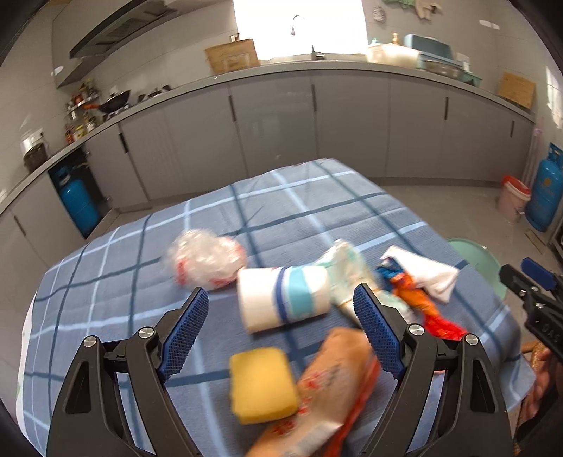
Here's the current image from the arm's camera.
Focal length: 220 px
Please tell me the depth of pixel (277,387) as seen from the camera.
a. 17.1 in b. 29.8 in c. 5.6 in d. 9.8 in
c
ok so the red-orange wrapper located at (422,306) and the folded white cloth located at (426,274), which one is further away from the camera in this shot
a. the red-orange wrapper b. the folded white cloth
b
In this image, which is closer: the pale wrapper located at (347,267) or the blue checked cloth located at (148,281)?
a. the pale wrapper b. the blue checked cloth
a
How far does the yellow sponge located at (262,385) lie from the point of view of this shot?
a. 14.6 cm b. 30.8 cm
a
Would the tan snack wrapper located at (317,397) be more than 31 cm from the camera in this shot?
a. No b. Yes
a
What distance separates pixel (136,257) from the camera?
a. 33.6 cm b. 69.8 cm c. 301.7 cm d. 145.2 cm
a
